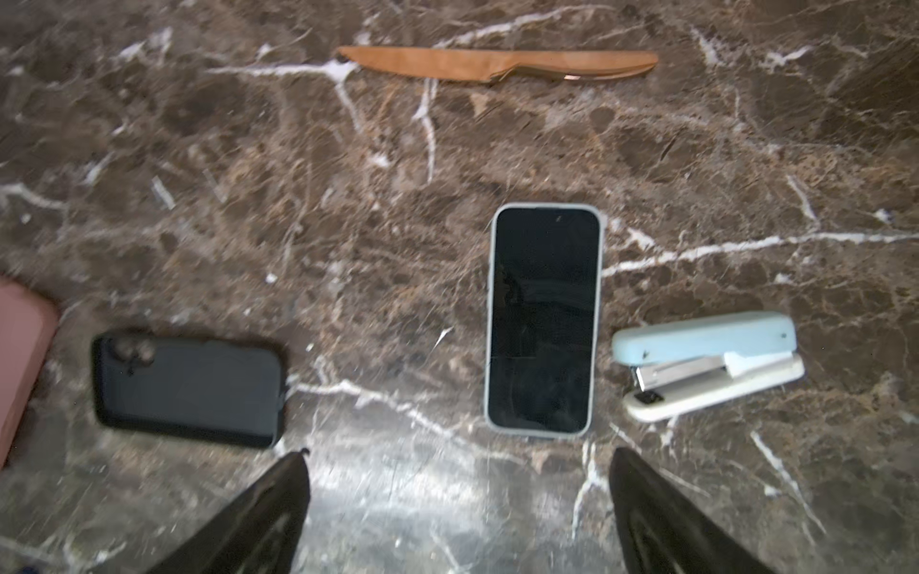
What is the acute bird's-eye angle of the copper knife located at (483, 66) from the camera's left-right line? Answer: 4 degrees
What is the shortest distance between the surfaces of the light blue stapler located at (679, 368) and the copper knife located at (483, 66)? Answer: 15 centimetres
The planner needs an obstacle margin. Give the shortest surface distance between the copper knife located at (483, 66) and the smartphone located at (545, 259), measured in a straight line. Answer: 8 centimetres
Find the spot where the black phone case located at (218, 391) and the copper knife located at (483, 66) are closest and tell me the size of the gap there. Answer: 21 centimetres
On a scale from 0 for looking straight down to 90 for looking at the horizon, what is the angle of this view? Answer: 5 degrees
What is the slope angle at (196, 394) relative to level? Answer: 1 degree
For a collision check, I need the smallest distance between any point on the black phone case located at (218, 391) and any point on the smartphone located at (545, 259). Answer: 15 centimetres
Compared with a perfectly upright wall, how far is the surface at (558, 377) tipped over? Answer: 88 degrees
